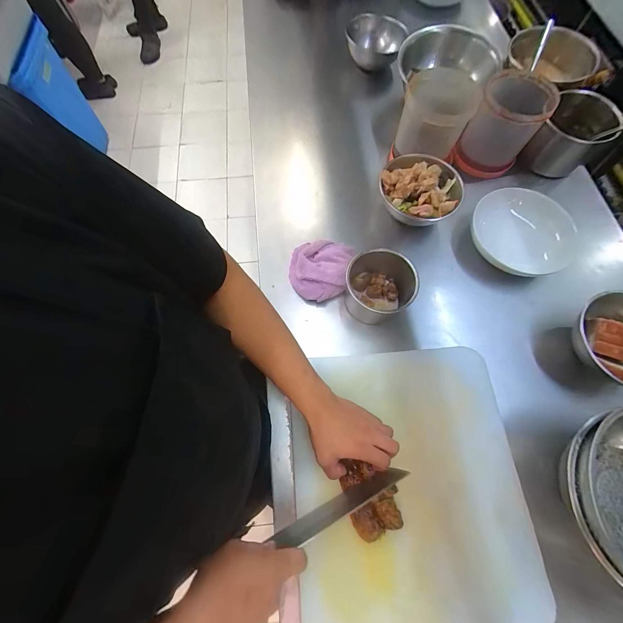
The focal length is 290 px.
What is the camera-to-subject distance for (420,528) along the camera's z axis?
424mm

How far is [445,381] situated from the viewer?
1.588ft

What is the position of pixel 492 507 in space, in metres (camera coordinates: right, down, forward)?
(0.266, 0.289, 0.424)

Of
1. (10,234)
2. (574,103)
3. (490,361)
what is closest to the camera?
(10,234)

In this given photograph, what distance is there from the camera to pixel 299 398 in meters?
0.400

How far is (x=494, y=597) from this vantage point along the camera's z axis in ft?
1.250

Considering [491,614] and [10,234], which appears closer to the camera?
[10,234]

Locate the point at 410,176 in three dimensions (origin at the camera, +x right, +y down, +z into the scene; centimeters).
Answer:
(20.2, -27.6, 58.7)

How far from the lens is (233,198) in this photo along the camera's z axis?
5.933 ft

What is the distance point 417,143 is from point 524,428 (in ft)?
2.062

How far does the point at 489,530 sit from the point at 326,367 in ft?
1.077

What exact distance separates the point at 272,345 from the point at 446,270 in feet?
1.392

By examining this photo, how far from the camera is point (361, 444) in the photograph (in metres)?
0.397

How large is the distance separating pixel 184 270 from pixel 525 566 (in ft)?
1.894

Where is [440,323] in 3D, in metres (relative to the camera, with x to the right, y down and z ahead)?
(0.254, 0.024, 0.566)

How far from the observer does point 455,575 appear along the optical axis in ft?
1.293

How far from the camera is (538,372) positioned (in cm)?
53.9

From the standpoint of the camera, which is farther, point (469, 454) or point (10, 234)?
point (469, 454)

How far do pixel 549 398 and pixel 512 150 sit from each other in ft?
1.983

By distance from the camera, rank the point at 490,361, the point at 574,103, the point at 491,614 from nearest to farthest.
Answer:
the point at 491,614, the point at 490,361, the point at 574,103

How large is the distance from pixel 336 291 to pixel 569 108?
707 mm

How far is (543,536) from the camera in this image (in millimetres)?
515

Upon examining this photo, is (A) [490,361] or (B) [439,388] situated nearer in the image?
(B) [439,388]
